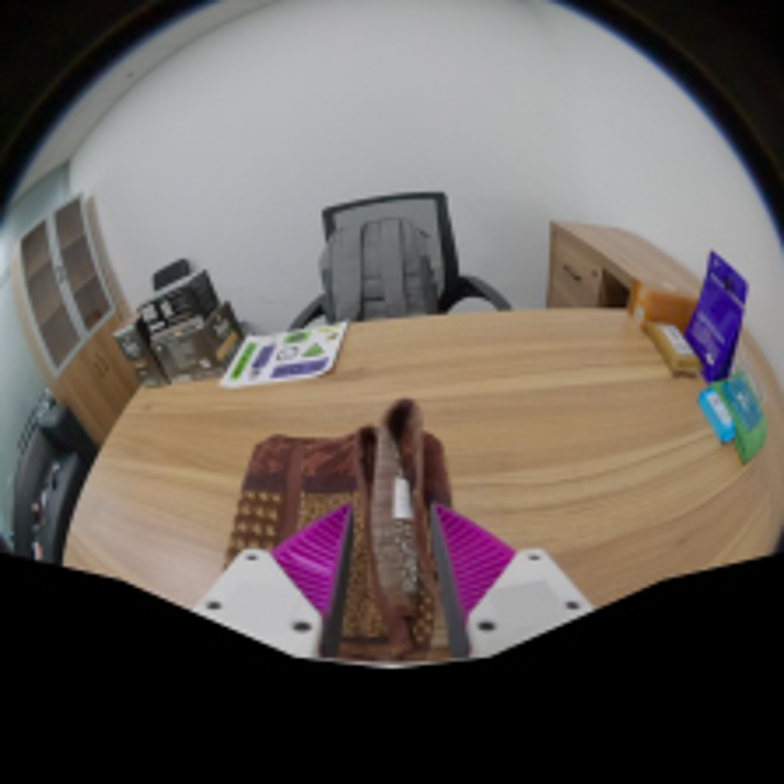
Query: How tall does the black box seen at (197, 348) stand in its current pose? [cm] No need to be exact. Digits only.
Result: 10
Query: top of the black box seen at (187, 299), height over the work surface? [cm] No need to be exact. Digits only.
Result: 16
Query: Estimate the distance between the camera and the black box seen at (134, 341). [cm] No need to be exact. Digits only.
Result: 39
